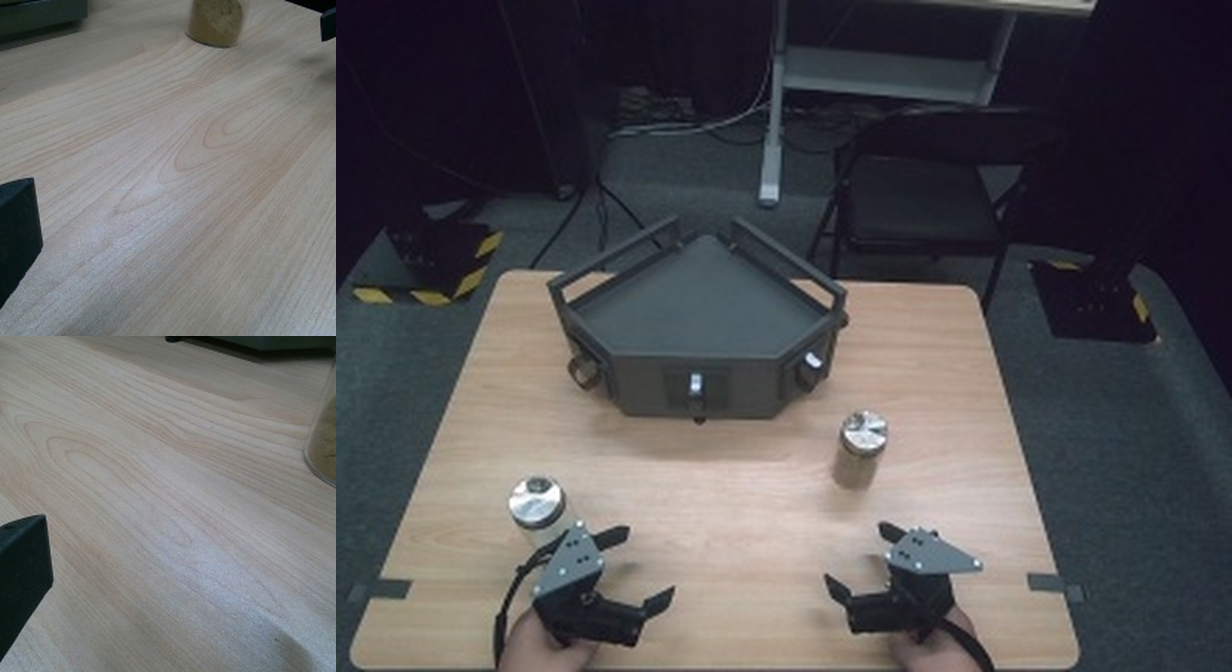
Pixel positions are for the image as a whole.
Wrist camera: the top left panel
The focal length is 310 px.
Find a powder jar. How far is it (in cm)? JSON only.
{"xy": [217, 22], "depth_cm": 42.4}
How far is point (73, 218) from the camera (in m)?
0.206
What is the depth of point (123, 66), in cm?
36.0
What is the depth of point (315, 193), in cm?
25.6
